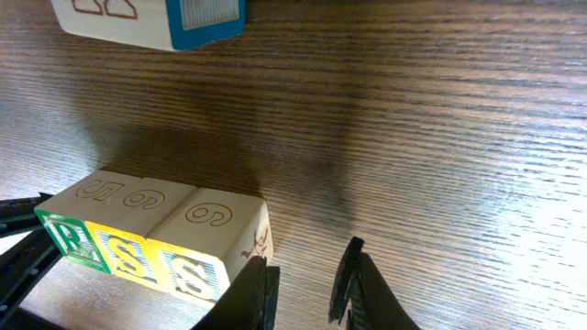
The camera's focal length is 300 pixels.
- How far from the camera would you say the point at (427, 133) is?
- That's 8.0 cm.
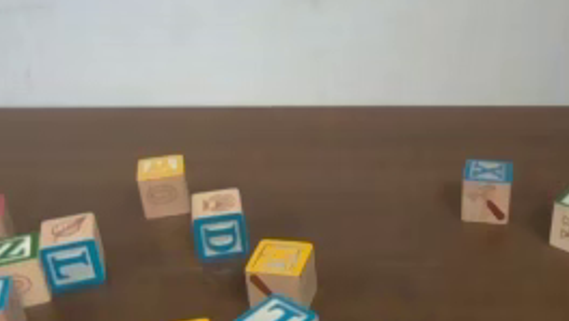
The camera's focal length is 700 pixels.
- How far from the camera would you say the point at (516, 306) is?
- That's 38.2 cm.
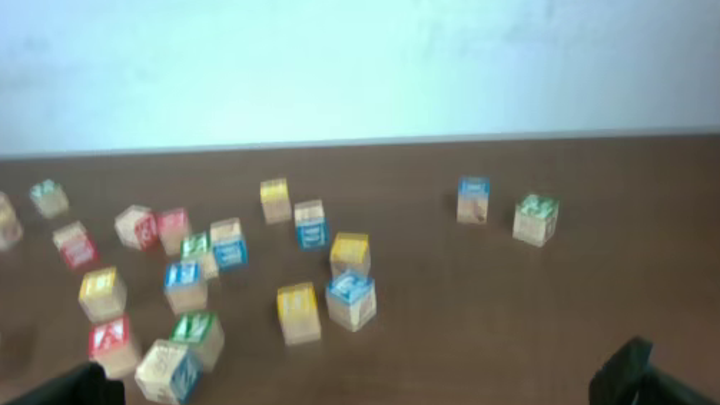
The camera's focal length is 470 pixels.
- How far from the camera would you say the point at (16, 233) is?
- That's 55.8 cm.
